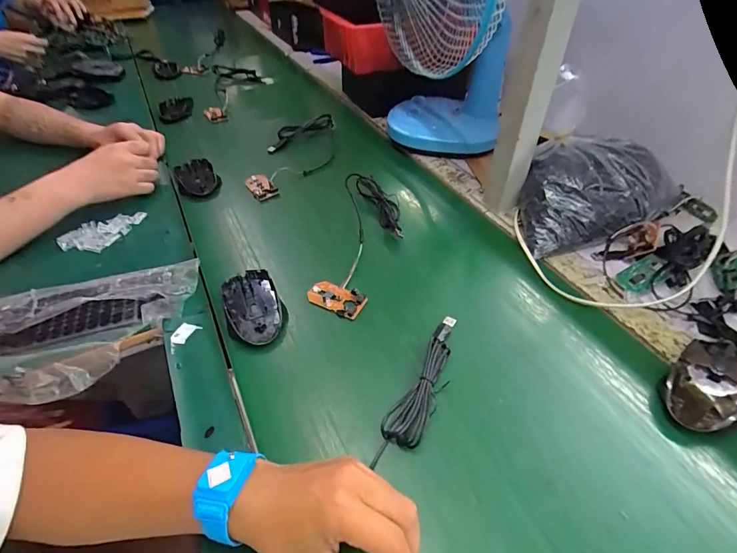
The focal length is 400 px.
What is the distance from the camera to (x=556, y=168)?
547mm

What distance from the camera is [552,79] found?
18.56 inches

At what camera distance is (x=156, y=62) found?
104.2cm

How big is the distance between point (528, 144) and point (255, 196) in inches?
16.24

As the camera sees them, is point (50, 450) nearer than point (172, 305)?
Yes

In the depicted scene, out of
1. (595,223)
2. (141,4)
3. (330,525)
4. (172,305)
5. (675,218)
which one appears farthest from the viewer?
(141,4)

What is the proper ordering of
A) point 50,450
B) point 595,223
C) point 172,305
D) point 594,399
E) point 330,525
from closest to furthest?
point 330,525 → point 50,450 → point 594,399 → point 172,305 → point 595,223

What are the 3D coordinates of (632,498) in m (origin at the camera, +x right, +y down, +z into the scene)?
(0.212, 0.178, 0.319)

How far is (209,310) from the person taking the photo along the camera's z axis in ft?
1.502

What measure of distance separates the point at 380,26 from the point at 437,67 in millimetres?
197

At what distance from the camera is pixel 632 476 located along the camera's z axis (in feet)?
1.085

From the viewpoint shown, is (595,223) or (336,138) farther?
(336,138)

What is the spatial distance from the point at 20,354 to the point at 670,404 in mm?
643

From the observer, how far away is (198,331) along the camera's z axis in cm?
43.7

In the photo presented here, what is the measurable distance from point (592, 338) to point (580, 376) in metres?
0.058

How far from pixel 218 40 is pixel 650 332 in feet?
4.175

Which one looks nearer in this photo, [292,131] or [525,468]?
[525,468]

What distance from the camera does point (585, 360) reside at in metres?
0.412

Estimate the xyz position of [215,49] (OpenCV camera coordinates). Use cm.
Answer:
(-46.1, -68.5, 119.6)

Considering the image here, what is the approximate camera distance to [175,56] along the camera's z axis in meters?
1.395

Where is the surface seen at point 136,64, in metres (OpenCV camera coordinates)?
(-0.642, -0.585, 1.096)

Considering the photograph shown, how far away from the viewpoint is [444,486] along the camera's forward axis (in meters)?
0.346

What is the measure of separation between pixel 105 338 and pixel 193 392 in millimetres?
126
